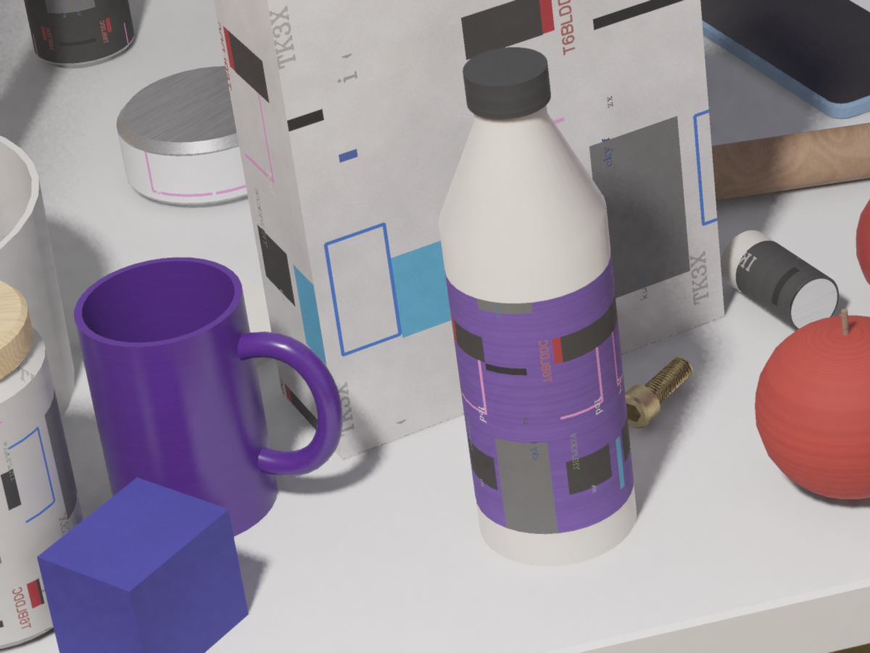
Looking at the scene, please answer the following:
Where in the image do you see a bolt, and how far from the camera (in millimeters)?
[655,392], 1166 millimeters

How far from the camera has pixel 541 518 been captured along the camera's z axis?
108.2 cm

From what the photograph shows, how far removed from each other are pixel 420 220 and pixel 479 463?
10.7 centimetres

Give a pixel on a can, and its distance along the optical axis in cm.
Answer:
(183,141), 134.7 cm

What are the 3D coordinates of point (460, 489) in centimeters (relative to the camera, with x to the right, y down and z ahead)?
(1.0, 6.4, 114.3)

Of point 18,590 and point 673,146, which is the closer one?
point 18,590

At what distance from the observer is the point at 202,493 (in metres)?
1.119

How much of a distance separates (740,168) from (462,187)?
294mm

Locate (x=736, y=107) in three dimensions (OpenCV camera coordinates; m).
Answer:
(0.144, -0.104, 1.386)

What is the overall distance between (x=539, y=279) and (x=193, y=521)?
156mm

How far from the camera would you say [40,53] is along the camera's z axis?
1509 millimetres

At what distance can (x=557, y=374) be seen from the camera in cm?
104.9

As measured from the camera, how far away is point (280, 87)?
1082mm

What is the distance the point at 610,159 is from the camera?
1.165 metres

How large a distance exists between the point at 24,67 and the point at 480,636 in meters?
0.567

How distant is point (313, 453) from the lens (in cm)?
112.0

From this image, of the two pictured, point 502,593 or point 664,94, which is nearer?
point 502,593

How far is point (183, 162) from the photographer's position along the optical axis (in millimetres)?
1348

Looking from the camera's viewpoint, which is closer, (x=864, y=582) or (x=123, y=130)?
(x=864, y=582)
